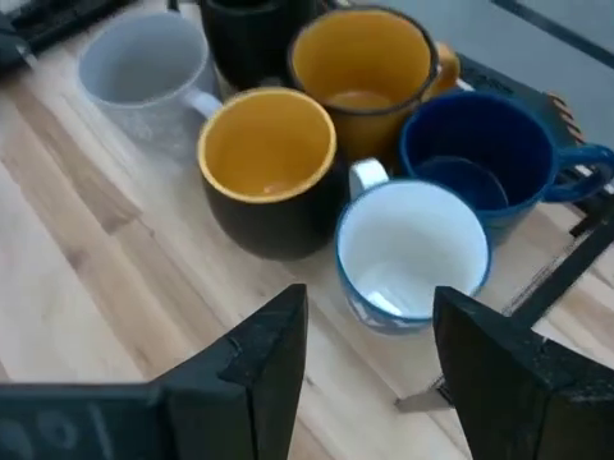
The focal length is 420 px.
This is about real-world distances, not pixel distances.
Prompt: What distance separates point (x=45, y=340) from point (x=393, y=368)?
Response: 312mm

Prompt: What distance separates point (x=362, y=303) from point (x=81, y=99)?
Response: 466mm

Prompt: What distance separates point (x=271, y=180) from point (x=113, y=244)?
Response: 186mm

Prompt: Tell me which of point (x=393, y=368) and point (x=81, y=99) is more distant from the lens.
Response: point (x=81, y=99)

